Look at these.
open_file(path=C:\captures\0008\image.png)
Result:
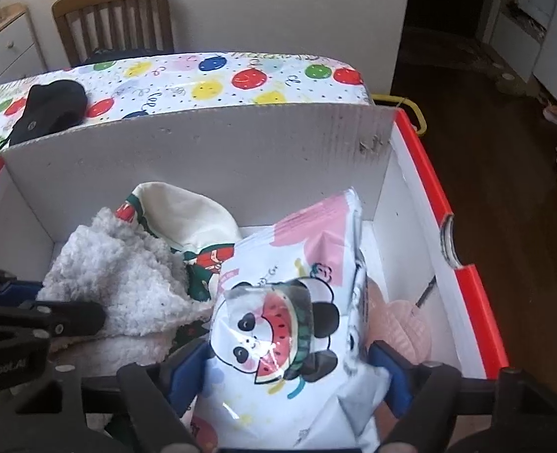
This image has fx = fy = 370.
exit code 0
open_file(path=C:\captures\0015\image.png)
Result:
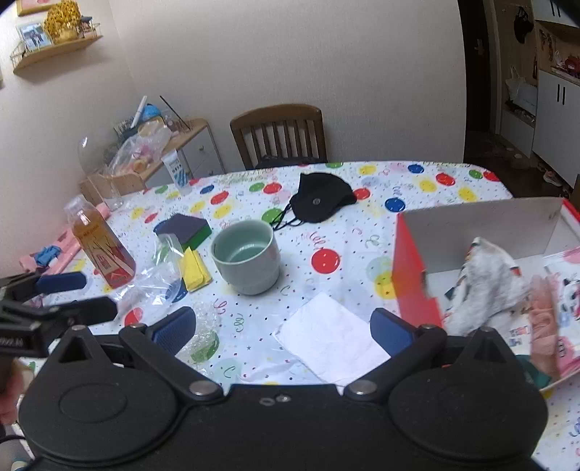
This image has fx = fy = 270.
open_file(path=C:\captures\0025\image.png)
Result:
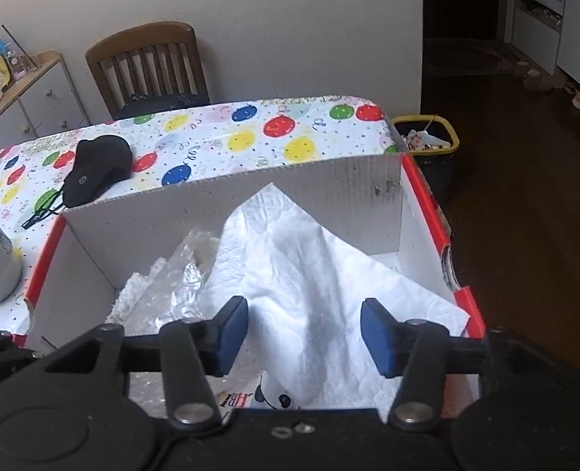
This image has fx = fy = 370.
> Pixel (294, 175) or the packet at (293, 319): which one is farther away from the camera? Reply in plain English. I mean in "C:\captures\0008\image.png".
My answer is pixel (294, 175).
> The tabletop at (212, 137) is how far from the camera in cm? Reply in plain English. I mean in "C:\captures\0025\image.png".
The camera is 49.9 centimeters from the tabletop at (212, 137).
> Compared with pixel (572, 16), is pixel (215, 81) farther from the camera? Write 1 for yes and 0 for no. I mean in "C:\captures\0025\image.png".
0
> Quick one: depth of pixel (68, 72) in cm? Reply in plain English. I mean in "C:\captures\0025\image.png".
About 113.2 centimeters from the camera.
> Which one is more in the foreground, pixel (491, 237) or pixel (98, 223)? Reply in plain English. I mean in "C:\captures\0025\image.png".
Pixel (98, 223) is the nearer one.
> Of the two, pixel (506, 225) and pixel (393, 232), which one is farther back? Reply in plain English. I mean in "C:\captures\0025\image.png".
Pixel (506, 225) is the farther one.
